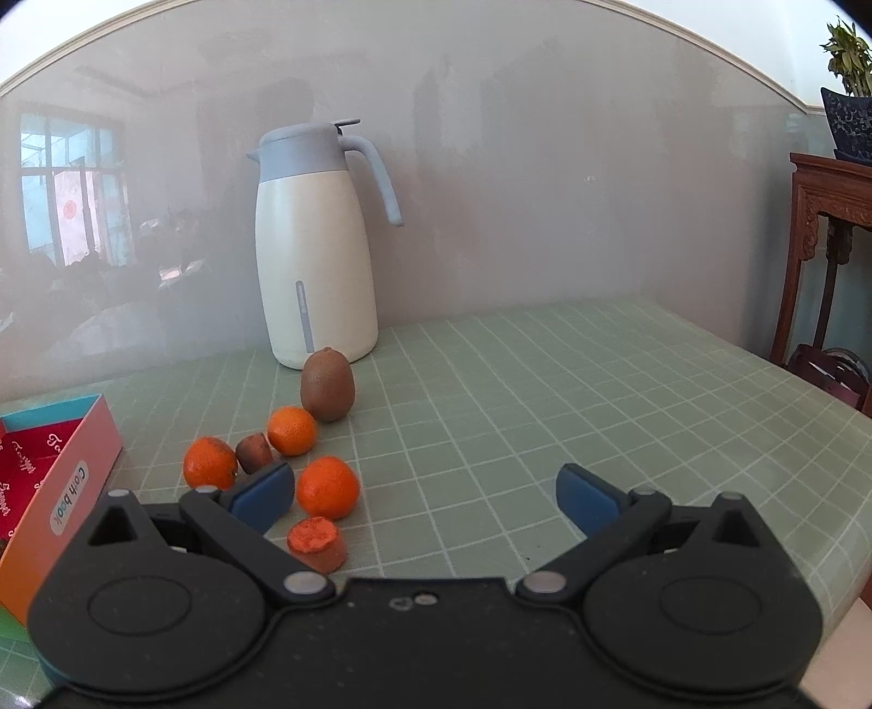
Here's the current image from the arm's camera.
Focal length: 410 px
Operator: quick depth q: does the kiwi need to go farther from the cam or closer to the cam to get to the carrot chunk?
Robot: closer
Operator: The gripper's maximum opening is 10cm. Is the kiwi too wide to go between the fingers?
Robot: No
Operator: From the camera's point of view, does the white jug need to move closer or farther to get to the carrot chunk?
Robot: closer
Operator: quick depth q: does the white jug need to go farther from the cam or closer to the cam to get to the mandarin?
Robot: closer
Operator: To bring the white jug over to the kiwi, does the robot need to move it down or up in the image?
Robot: down
Operator: Tell me whether the white jug needs to go down or up in the image to reach the mandarin.
Robot: down
